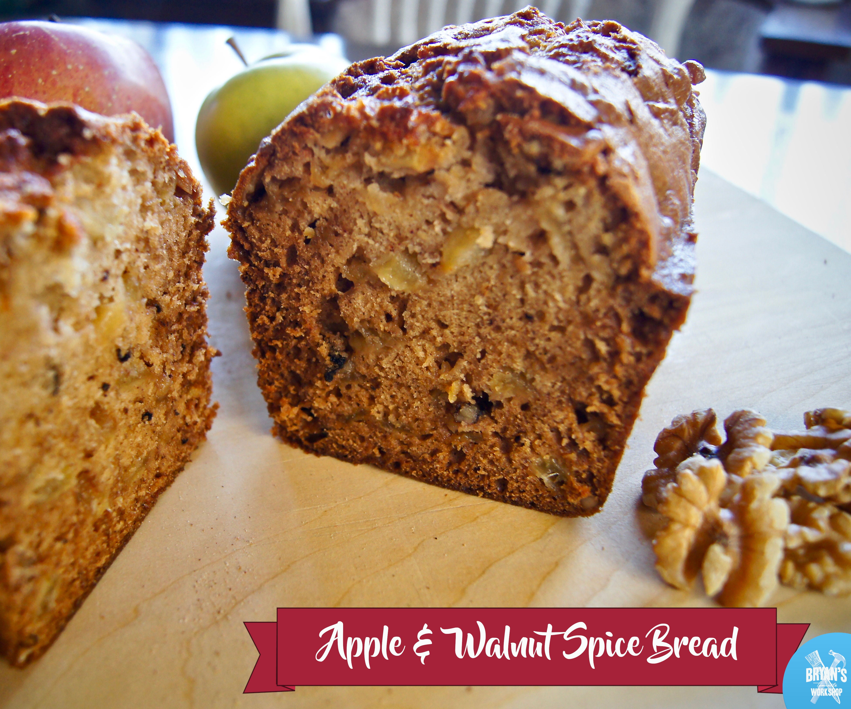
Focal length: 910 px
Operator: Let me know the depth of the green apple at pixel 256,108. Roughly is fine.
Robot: roughly 0.33 meters
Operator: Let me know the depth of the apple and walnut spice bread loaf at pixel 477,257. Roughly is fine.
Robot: roughly 0.21 meters
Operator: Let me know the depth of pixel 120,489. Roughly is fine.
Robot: roughly 0.23 meters
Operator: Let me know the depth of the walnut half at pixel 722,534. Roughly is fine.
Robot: roughly 0.21 meters
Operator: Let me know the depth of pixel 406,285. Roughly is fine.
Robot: roughly 0.22 meters
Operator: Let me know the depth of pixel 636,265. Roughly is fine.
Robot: roughly 0.20 meters
